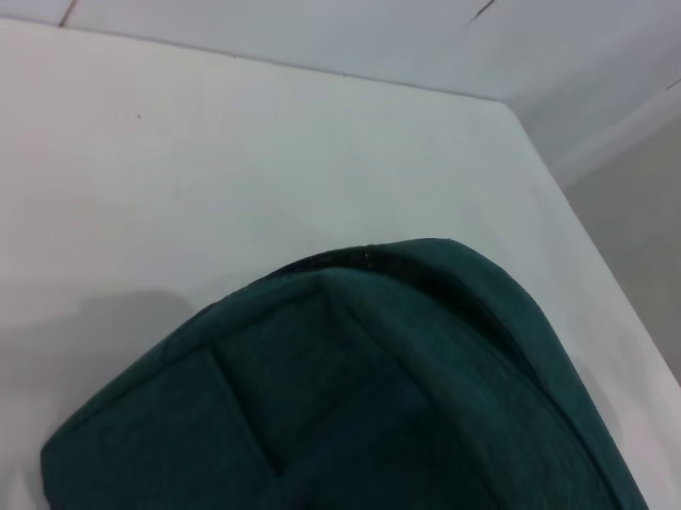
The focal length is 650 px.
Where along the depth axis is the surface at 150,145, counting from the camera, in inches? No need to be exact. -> roughly 17 inches
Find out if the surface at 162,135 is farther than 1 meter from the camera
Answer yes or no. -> no
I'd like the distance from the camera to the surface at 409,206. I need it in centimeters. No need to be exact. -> roughly 60 centimeters
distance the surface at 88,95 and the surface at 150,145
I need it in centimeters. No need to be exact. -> roughly 5 centimeters
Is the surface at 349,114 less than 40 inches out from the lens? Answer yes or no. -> yes
